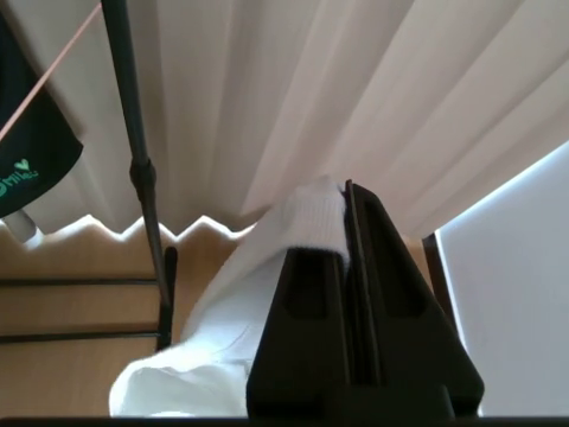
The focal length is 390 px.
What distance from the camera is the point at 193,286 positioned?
4.397 ft

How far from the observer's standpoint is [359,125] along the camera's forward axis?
0.898 meters

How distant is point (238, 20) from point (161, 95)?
0.205 metres

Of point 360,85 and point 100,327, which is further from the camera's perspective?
point 100,327

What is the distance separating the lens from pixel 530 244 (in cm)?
109.4

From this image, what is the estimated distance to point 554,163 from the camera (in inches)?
40.53

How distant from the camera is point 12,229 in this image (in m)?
1.191

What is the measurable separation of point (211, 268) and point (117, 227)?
0.332 m

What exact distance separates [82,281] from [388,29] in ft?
3.736

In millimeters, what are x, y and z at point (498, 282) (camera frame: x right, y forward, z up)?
(693, 1205, -224)

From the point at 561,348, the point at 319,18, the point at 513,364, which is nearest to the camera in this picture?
the point at 319,18

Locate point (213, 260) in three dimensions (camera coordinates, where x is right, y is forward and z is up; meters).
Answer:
(-0.246, 1.399, -0.166)

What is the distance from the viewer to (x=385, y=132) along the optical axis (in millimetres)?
927

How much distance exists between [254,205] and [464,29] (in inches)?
30.89

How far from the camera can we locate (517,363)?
1.119 m

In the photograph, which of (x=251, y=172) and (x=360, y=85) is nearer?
(x=360, y=85)

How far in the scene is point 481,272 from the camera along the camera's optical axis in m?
1.277

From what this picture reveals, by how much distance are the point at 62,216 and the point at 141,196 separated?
2.566 feet

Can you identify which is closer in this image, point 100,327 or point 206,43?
point 206,43

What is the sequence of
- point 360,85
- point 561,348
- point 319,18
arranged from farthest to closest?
point 561,348, point 360,85, point 319,18

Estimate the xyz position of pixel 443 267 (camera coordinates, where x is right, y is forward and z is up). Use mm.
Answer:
(626, 1478, -211)

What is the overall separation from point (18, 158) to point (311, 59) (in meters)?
0.532

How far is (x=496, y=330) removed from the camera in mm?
1208
